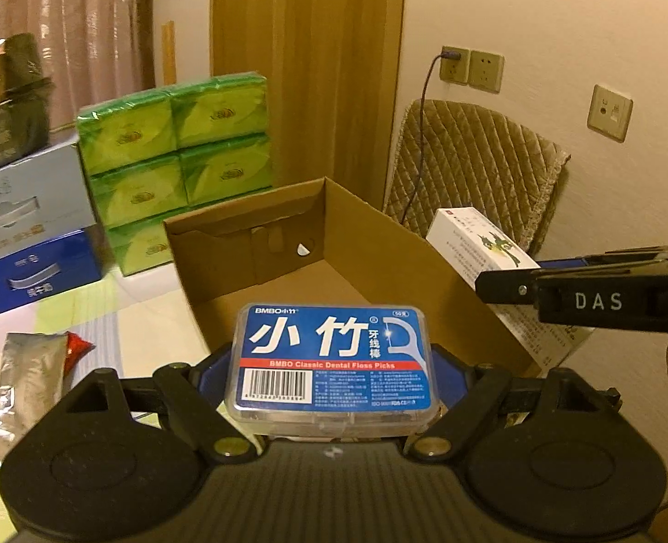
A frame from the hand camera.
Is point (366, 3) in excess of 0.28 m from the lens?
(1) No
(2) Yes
2
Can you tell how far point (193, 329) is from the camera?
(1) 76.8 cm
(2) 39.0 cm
2
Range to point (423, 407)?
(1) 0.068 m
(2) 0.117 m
2
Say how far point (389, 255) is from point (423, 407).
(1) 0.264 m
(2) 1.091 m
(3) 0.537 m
1
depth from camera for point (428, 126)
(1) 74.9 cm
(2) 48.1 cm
1
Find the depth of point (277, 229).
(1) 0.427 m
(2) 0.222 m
1
